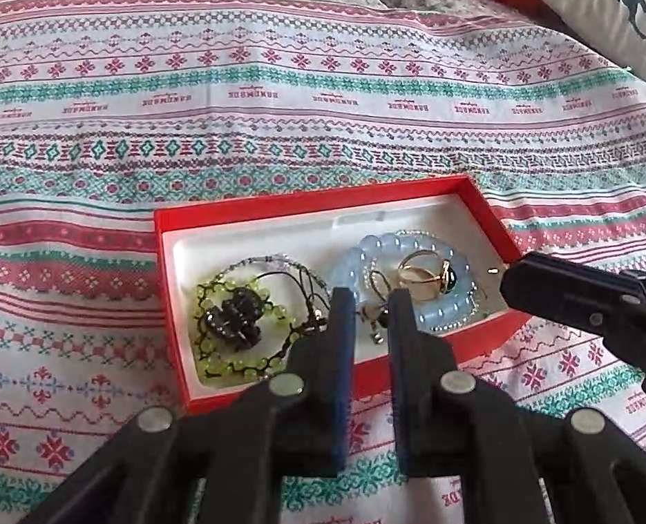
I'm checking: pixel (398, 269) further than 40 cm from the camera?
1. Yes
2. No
2. No
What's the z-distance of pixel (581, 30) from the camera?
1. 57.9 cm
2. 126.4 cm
1. 57.9 cm
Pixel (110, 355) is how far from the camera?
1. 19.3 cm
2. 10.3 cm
1. 19.3 cm
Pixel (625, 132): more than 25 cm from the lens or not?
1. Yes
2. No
1. Yes
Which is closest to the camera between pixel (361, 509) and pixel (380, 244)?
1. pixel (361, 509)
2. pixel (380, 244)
1. pixel (361, 509)
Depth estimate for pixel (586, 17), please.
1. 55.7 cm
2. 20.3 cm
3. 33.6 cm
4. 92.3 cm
1. 55.7 cm
